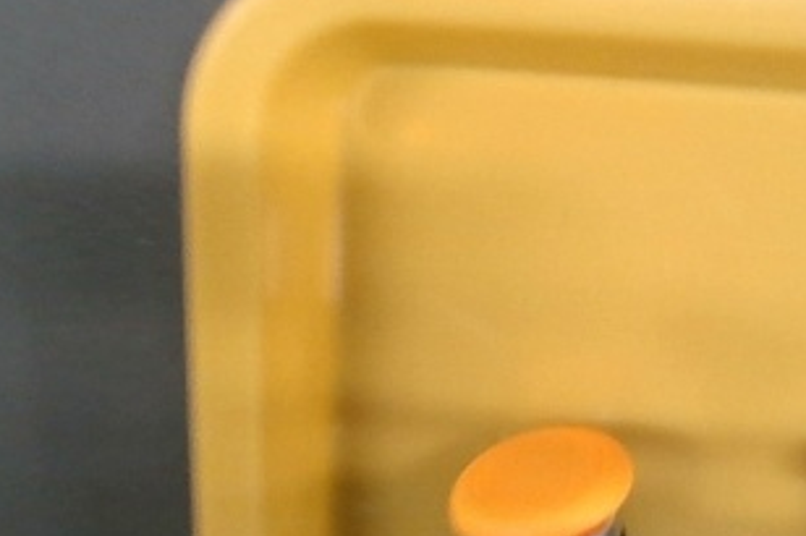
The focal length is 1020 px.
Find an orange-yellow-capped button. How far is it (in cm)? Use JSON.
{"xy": [543, 487], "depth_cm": 21.1}
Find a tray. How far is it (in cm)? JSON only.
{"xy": [723, 213], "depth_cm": 22.0}
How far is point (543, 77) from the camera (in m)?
0.214
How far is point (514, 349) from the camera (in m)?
0.233
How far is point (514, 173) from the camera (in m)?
0.221
